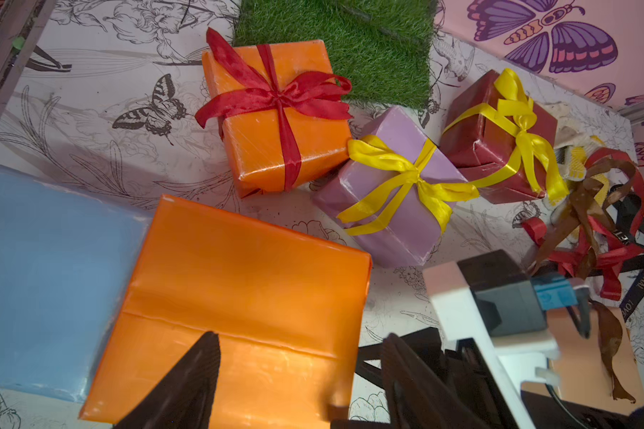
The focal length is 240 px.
Operator: Would the horizontal pixel coordinate of the centre be larger than that of the pale blue box at x=57, y=242?
Robot: yes
Operator: Would the pale blue box at x=57, y=242 be on the right or left hand side of a person looking over the camera's shoulder?
Robot: left
